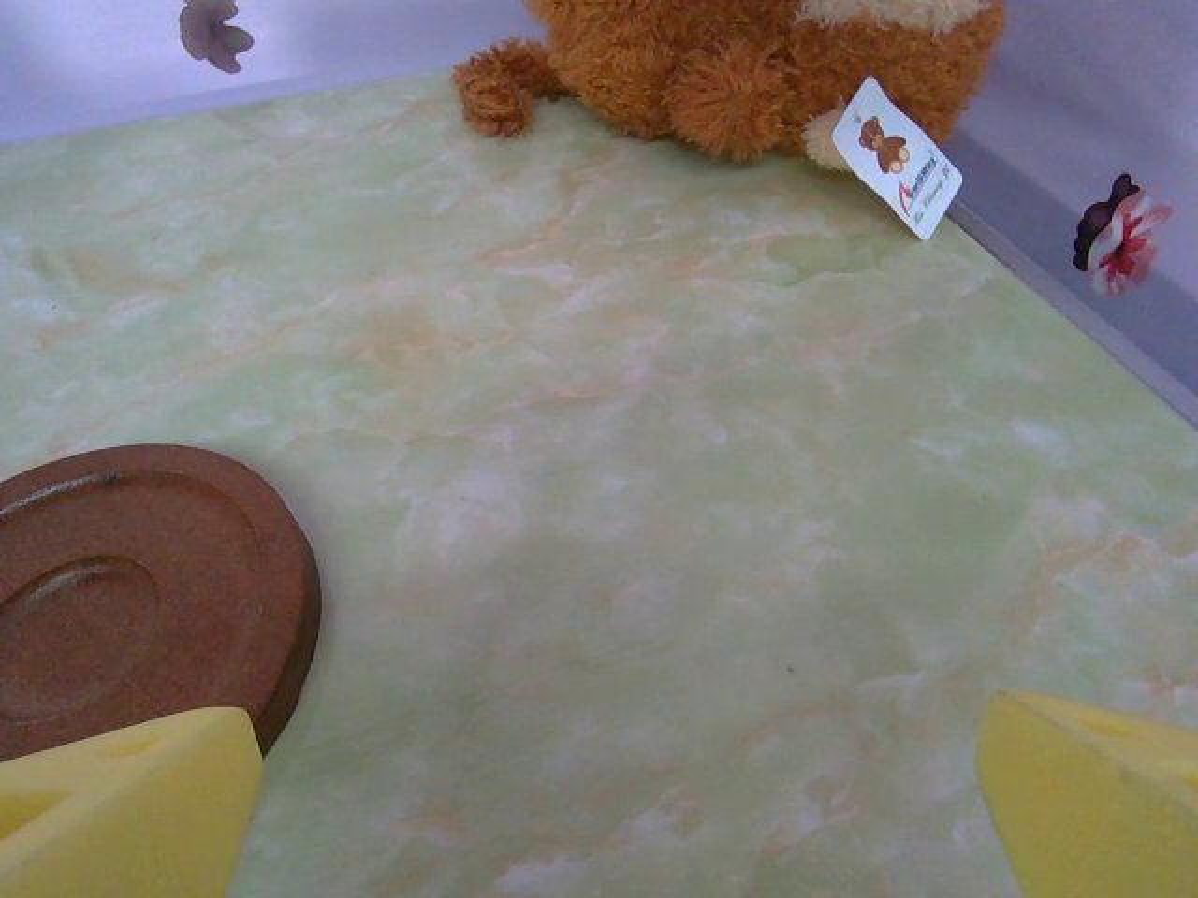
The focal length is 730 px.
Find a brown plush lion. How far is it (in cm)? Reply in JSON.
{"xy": [742, 79], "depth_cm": 26.0}
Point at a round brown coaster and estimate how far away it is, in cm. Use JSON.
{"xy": [160, 580], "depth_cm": 17.4}
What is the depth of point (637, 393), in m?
0.22
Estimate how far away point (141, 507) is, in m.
0.19
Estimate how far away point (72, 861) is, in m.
0.06
